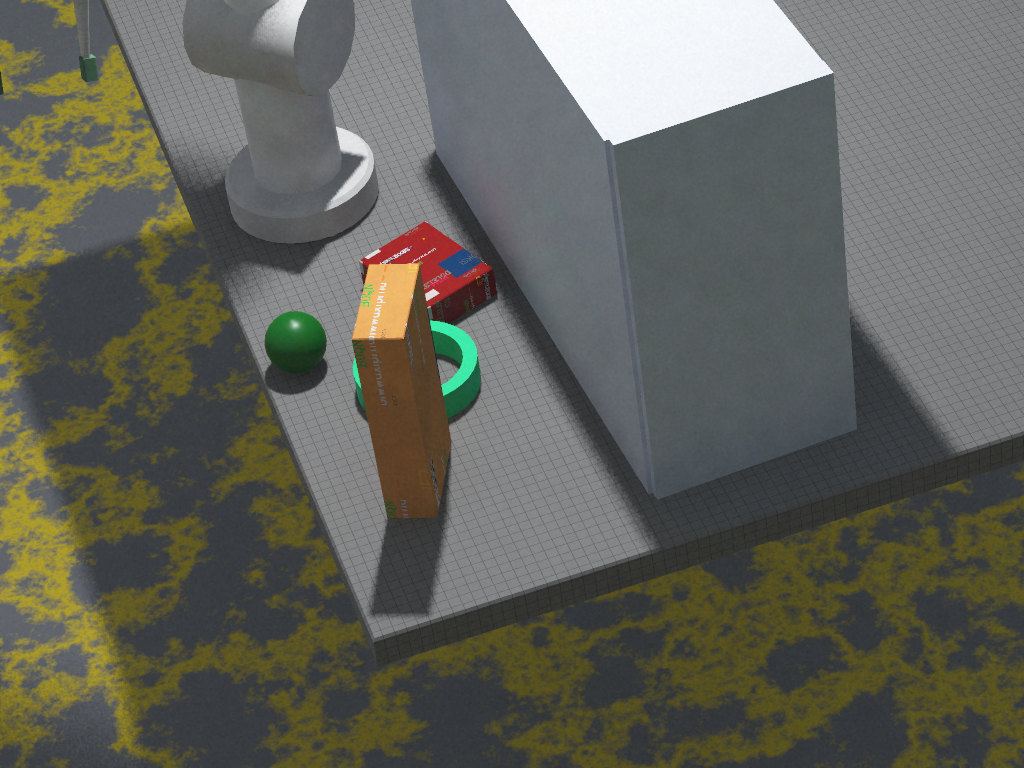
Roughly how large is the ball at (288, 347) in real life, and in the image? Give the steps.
True span ≈ 4.8 cm
Opposite edges: (273, 363), (316, 320)
Apparent span = √((316 − 273)² + (363 − 320)²) = 61 px
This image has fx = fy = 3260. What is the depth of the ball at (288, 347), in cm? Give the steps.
Distance from the camera = focal length × true span / apparent span = 3260 × 4.8 / 61 = 256.5 cm
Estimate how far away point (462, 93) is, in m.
2.62
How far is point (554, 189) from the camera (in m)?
2.42
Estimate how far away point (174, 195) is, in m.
3.95
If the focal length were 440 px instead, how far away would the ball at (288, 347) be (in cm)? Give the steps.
Distance from the camera = focal length × true span / apparent span = 440 × 4.8 / 61 = 34.6 cm
